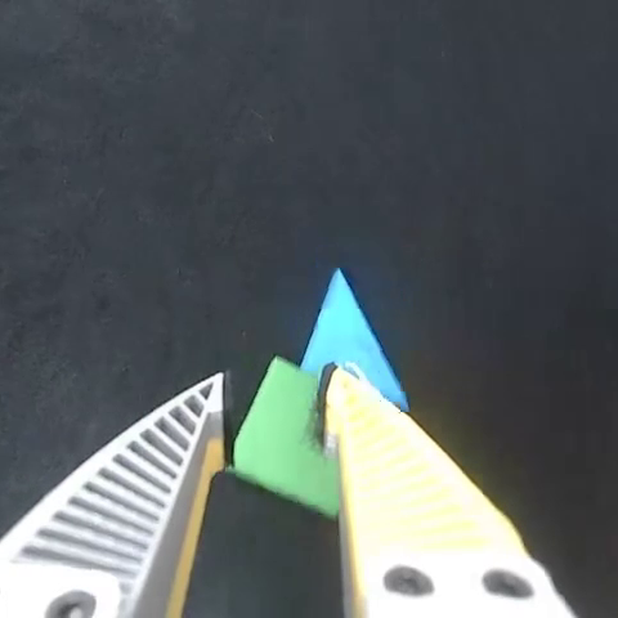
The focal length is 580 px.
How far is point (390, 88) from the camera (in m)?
0.208
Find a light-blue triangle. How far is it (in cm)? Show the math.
Location: (344, 335)
Edge pixels: (309, 371), (376, 337)
Size in the image = √((376 − 309)² + (371 − 337)²) = 75 px
True size ≈ 2.4 cm
Depth = focal length × true size / size in the image = 580 × 2.4 / 75 = 18.6 cm
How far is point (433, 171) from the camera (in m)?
0.202
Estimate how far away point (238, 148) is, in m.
0.199
